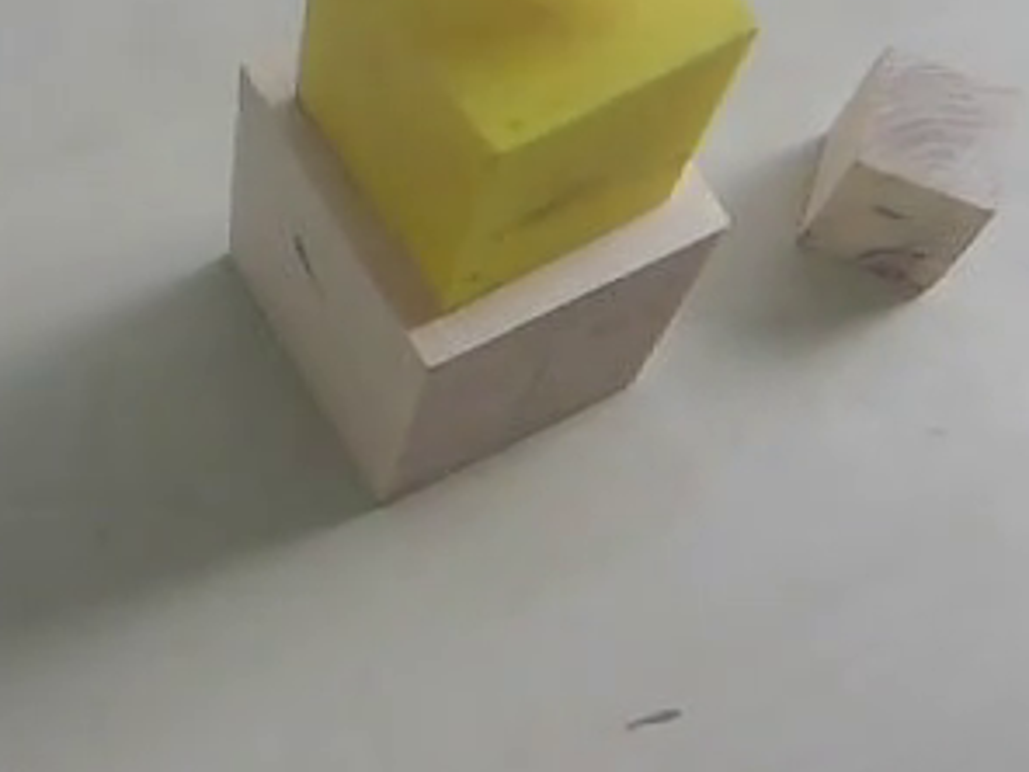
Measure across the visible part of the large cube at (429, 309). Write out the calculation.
Physical span ≈ 10.4 cm
Endpoints: (239, 266), (646, 359)
Span in pixels = √((646 − 239)² + (359 − 266)²) = 417 px
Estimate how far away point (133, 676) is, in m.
0.41
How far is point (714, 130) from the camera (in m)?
0.48
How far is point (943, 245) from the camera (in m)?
0.45
